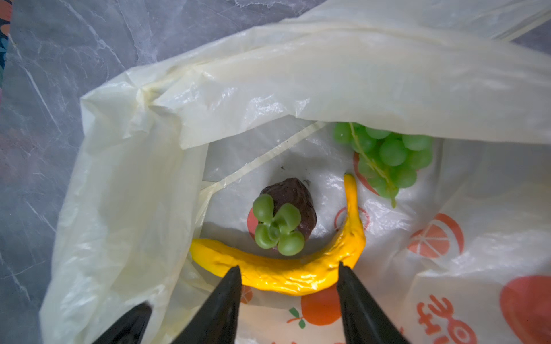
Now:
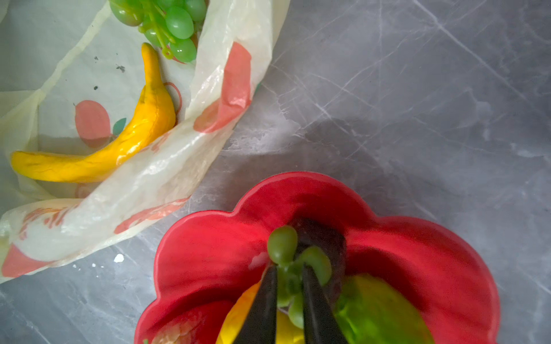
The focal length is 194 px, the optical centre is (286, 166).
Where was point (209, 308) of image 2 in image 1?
out of view
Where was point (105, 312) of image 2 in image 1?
out of view
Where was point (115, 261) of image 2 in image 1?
out of view
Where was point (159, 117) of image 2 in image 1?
[362, 250]
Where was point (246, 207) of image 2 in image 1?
out of view
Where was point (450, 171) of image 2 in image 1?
out of view
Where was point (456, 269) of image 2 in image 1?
out of view
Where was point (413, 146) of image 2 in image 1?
out of view
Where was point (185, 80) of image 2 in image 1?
[377, 208]
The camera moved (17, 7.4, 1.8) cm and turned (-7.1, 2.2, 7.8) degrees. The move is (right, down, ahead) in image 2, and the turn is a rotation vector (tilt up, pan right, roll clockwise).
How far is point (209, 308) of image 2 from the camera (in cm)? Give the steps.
In image 1: out of view, so can't triangulate
Estimated depth: about 15.2 cm
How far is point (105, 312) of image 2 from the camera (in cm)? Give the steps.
In image 1: out of view, so can't triangulate
Estimated depth: about 21.6 cm
